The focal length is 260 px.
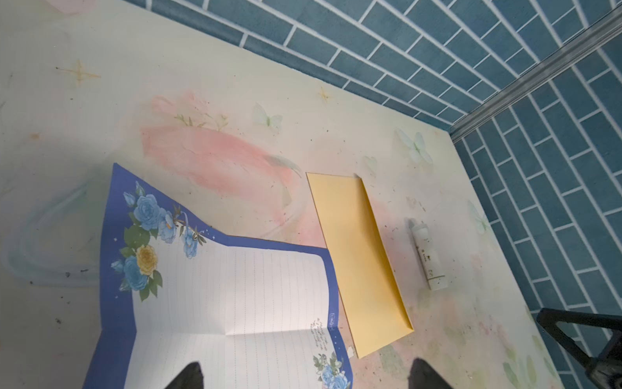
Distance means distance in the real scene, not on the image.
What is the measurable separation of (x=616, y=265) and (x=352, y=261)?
23.33 inches

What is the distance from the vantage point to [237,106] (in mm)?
347

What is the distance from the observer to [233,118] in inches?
13.12

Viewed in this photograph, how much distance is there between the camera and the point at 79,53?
26.0 cm

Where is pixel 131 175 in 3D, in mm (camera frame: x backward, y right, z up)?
(-229, -157, 14)

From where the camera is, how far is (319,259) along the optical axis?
1.017ft

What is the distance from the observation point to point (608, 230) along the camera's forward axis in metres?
0.546

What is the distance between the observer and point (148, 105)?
0.275 metres

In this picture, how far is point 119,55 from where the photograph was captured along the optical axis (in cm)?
28.3

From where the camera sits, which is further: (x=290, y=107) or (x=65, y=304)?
(x=290, y=107)

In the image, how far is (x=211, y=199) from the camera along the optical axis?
0.267 meters

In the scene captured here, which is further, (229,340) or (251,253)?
(251,253)

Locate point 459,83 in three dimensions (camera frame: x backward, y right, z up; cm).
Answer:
(-63.7, 33.9, 23.2)

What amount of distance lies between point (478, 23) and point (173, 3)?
501mm

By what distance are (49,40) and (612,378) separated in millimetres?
513

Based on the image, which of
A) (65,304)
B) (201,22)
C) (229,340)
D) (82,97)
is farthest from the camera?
(201,22)

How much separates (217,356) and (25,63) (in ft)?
0.932

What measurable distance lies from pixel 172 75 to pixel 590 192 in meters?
0.803

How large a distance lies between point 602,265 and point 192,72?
0.823 meters

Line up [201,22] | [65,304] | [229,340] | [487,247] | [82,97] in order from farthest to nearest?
[487,247], [201,22], [82,97], [229,340], [65,304]

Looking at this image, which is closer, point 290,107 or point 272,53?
point 290,107

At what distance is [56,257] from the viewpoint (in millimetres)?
180

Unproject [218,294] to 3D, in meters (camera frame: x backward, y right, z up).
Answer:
(-0.228, -0.084, -0.085)
